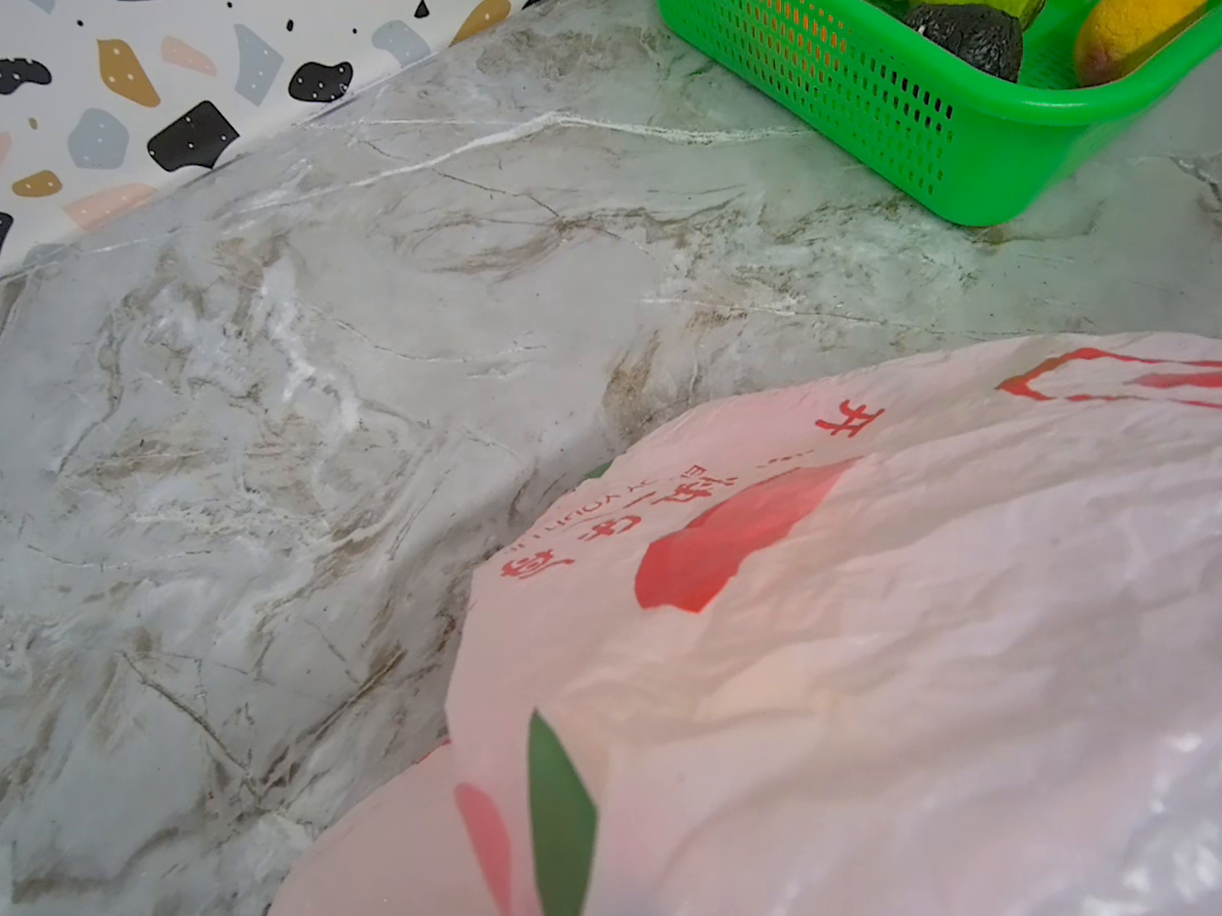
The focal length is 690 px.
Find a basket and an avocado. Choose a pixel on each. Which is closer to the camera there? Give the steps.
Basket: at (975, 140), depth: about 34.8 cm
Avocado: at (981, 33), depth: about 38.8 cm
Comparison: 34.8 < 38.8
Closer: basket
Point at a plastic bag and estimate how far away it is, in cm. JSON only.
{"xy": [1016, 665], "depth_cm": 7.3}
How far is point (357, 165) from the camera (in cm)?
46.7
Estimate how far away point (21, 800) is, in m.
0.303
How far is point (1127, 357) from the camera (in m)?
0.137
